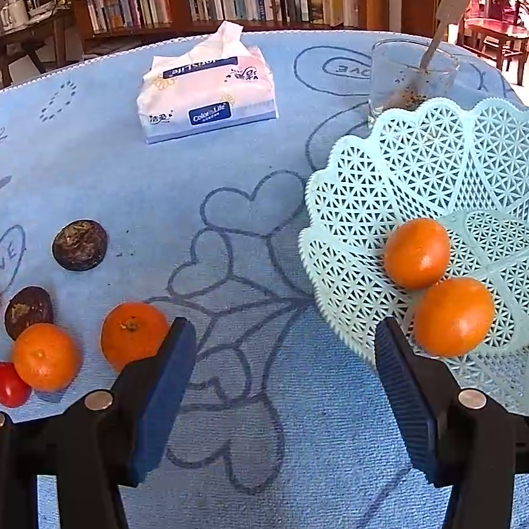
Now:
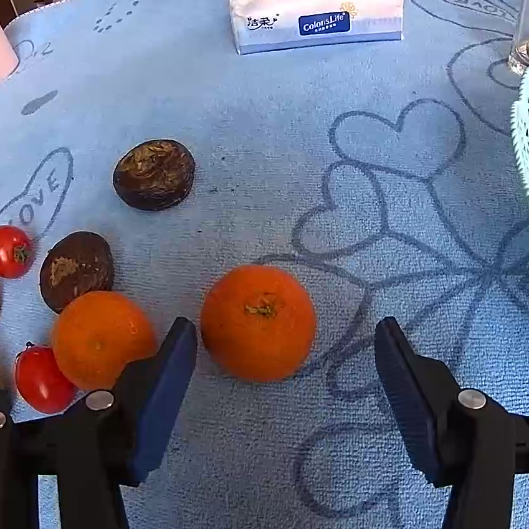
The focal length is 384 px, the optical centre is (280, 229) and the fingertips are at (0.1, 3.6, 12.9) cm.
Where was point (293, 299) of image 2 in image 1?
[151, 320]
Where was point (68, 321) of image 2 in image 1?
[22, 341]
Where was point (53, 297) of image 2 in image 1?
[13, 331]
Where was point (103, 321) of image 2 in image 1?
[44, 341]
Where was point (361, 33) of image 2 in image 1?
[240, 117]
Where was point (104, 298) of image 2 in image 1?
[46, 327]
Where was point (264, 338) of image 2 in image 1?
[131, 345]
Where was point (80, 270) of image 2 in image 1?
[30, 311]
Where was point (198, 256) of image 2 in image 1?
[107, 300]
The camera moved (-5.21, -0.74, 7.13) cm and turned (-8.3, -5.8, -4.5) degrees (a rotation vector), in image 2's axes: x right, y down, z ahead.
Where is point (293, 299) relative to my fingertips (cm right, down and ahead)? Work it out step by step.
Same point in image 1: (151, 320)
Lens distortion: too large to triangulate
Depth ≈ 11.8 cm
Right of the camera = (x - centre x) · depth / focal length = (293 - 280) · 11.8 / 384 = 0.4 cm
Down from the camera = (y - centre y) · depth / focal length = (299 - 229) · 11.8 / 384 = 2.2 cm
From the fingertips = (right, down, depth) - fingertips = (0.4, 2.2, 11.8) - (0.1, 3.6, 12.9) = (0.3, -1.4, -1.1) cm
Is that point where the fingertips would close? maybe
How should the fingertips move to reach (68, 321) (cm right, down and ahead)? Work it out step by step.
Same point in image 1: (22, 341)
Lens distortion: too large to triangulate
Depth ≈ 11.7 cm
Right of the camera ≈ -7.4 cm
Down from the camera ≈ 3.2 cm
From the fingertips = (right, down, depth) - fingertips = (-7.4, 3.2, 11.7) - (0.1, 3.6, 12.9) = (-7.5, -0.4, -1.2) cm
Is that point where the fingertips would close? no
